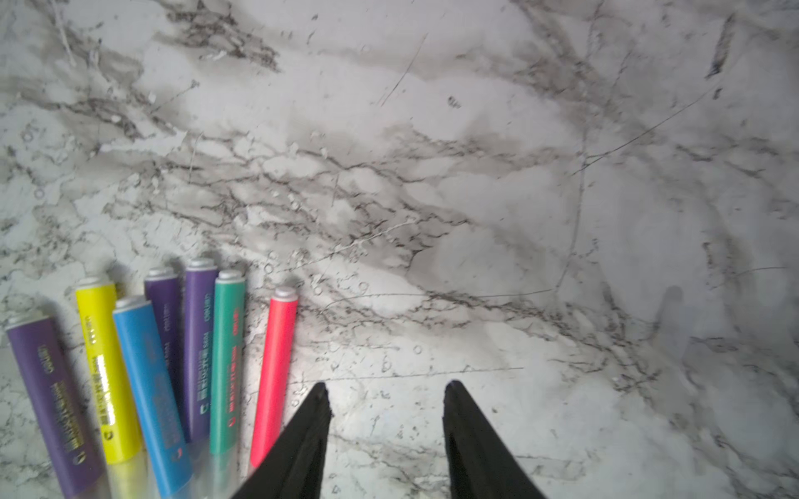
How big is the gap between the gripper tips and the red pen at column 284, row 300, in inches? 3.7
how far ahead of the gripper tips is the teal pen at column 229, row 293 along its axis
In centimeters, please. 6.9
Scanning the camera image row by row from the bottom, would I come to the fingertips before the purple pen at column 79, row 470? No
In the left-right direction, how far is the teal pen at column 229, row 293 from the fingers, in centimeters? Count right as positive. -9.4
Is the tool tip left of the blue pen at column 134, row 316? No
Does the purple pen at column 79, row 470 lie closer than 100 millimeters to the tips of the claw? No
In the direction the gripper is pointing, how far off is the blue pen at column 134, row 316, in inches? 1.9
